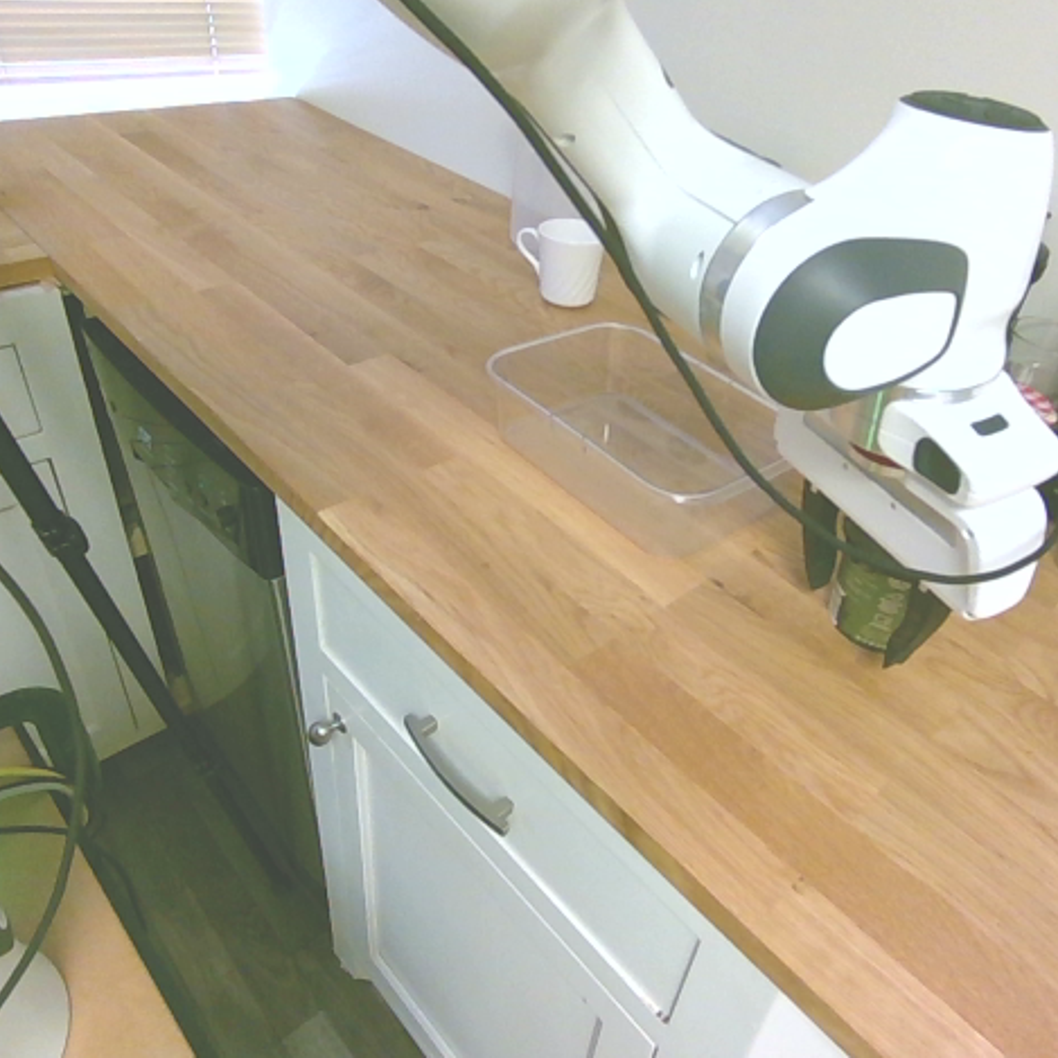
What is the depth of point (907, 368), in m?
0.405
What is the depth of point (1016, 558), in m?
0.464
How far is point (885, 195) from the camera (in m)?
0.383
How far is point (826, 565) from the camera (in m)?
0.638
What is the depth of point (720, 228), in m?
0.412
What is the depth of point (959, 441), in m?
0.450
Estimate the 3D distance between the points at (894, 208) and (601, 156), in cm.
13.7
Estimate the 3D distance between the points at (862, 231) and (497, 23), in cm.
18.6
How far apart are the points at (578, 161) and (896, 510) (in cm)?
26.9
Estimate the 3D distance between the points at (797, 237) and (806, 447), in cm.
22.8
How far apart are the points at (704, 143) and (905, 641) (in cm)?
32.5
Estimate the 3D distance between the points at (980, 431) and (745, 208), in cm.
16.9
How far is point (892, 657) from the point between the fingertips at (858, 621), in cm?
4.8
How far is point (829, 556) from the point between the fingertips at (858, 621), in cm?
5.0
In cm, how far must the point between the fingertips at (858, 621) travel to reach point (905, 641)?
6.4
